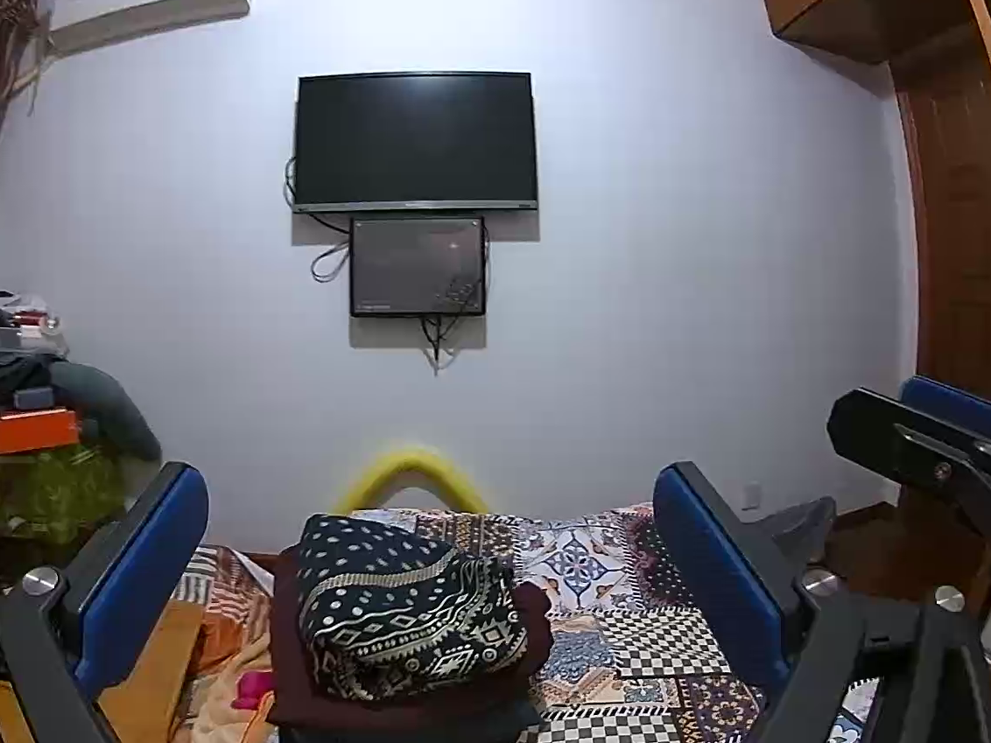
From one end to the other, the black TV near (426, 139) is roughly 73.5 centimetres.
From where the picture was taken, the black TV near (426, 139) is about 156.0 centimetres away.
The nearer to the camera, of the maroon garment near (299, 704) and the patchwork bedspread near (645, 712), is the maroon garment.
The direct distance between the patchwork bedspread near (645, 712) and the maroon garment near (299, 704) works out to 39.7 centimetres.
